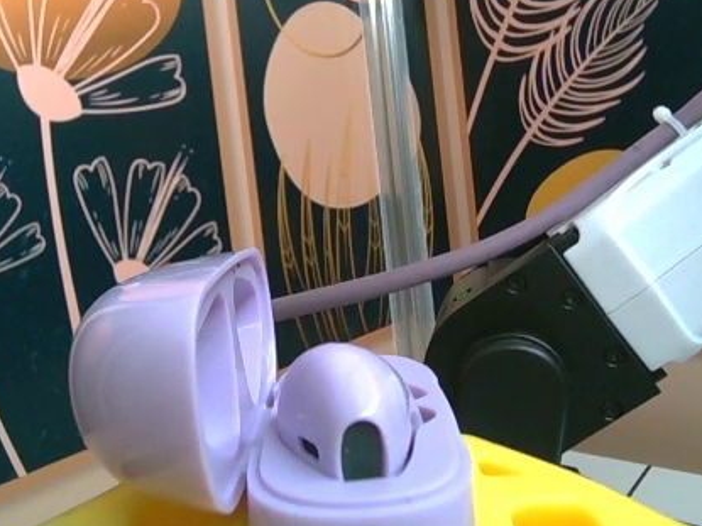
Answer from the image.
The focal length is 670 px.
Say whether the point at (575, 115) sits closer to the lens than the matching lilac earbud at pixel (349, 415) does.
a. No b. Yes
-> a
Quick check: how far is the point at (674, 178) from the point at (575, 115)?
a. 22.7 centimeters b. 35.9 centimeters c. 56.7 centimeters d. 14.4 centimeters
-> c
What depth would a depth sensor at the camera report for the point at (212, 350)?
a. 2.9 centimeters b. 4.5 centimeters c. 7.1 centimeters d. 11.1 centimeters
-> c
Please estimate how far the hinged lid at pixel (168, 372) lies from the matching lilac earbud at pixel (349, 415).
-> 1.7 centimeters
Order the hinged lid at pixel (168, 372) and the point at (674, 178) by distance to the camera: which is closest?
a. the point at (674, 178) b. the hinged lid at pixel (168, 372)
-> b
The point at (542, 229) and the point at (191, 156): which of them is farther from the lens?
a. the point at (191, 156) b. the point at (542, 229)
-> a
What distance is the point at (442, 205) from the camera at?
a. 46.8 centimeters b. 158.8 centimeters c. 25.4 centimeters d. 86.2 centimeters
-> d
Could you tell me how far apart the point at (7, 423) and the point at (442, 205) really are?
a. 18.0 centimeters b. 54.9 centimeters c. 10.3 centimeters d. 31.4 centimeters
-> b
